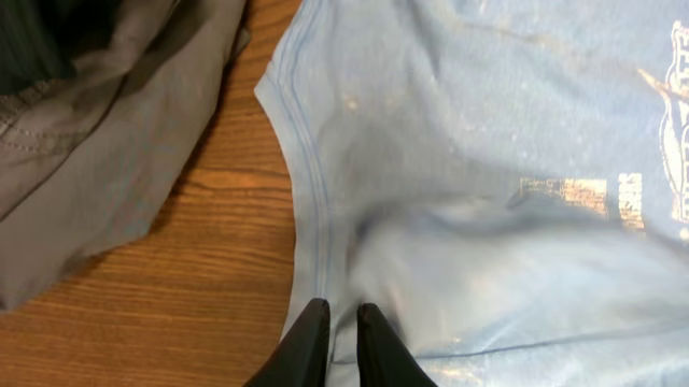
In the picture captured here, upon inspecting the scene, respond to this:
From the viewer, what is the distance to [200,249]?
22.6cm

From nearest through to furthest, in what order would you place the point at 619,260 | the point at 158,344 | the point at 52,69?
the point at 52,69 < the point at 619,260 < the point at 158,344

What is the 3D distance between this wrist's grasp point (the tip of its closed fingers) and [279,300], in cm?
13.9

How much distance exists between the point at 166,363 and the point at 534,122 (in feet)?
0.922

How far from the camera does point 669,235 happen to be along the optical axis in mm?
205

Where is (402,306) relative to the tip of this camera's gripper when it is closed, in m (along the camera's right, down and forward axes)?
(0.034, 0.034, 0.113)

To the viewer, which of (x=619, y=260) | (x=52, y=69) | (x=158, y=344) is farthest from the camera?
(x=158, y=344)

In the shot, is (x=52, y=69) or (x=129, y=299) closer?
(x=52, y=69)

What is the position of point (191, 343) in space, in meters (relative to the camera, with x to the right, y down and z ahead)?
(-0.102, 0.098, 0.229)

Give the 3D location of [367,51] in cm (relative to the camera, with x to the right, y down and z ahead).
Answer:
(1.3, -8.8, 21.4)

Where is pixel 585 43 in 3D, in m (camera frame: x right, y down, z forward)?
(0.142, -0.089, 0.205)

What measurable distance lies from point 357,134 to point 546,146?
0.113m

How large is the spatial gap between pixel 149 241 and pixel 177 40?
0.128 m

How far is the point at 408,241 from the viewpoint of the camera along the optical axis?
0.683ft

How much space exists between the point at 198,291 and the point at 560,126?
0.248 metres

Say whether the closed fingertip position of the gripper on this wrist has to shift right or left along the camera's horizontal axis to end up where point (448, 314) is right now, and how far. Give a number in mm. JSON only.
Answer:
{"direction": "right", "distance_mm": 61}

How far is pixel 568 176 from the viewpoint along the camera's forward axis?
0.683 feet

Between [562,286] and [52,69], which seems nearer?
[52,69]

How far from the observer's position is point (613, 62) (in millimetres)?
204

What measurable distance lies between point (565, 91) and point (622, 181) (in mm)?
63

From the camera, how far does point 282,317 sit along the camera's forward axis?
0.224 meters

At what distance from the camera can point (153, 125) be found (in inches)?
7.20

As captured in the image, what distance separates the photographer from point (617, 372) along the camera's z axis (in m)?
0.201

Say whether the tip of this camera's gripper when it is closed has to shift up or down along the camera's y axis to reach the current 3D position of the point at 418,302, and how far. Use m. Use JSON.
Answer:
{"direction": "down", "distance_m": 0.031}

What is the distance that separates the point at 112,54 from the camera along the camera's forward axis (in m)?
0.147

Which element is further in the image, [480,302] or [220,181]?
[220,181]

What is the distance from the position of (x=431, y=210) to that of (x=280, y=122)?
0.353ft
